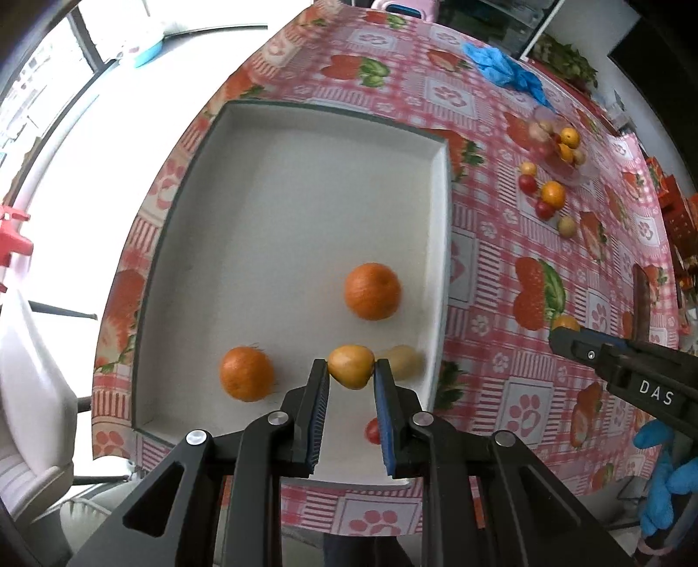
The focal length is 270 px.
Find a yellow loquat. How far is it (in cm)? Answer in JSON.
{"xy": [350, 365], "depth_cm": 11.5}
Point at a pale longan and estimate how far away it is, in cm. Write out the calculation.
Pixel: (404, 361)
Opposite edges: (395, 346), (408, 378)
Apparent size = √((408 - 395)² + (378 - 346)²) = 35 px
Real size ≈ 2.6 cm
Distance = focal length · real size / apparent size = 270 · 2.6 / 35 = 20.1 cm
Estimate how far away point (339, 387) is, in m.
0.198
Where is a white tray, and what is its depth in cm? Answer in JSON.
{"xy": [271, 175], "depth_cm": 21.9}
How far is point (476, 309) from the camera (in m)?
0.227
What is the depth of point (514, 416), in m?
0.214
